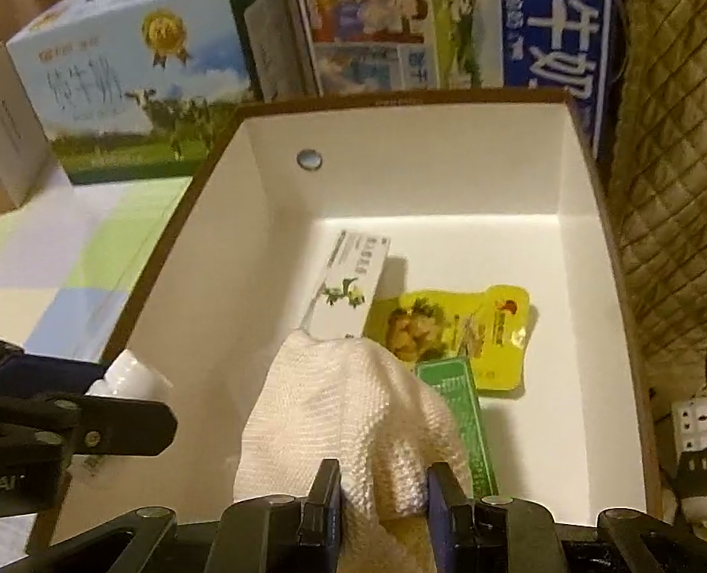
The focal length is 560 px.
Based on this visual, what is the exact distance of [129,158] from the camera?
22.75 inches

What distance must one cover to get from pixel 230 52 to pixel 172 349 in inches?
11.10

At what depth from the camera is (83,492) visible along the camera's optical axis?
23.3 cm

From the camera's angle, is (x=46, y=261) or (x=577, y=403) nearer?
(x=577, y=403)

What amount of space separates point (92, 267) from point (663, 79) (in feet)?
1.857

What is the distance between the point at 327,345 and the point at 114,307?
0.367m

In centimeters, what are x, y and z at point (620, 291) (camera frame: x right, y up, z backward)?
(12.4, -0.1, -24.7)

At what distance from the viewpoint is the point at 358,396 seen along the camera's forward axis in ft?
0.456

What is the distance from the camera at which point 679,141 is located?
48.9cm

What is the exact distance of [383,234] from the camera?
462 millimetres

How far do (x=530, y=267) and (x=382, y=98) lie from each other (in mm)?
164

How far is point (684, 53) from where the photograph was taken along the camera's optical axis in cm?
44.0

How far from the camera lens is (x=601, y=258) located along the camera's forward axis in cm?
28.5

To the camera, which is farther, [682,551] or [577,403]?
[577,403]

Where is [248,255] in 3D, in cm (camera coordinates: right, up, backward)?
(-8.0, 2.4, -43.4)

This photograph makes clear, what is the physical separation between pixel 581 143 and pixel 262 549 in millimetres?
330

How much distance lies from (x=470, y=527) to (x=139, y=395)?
0.127m

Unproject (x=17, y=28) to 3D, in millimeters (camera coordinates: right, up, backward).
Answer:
(-1065, 838, -1456)

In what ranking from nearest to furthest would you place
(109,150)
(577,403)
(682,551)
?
(682,551)
(577,403)
(109,150)

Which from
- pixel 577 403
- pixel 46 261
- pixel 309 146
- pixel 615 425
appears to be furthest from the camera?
pixel 46 261

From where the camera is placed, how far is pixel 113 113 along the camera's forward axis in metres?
0.538

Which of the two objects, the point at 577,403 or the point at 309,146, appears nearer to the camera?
the point at 577,403

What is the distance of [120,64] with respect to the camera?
49.2 centimetres
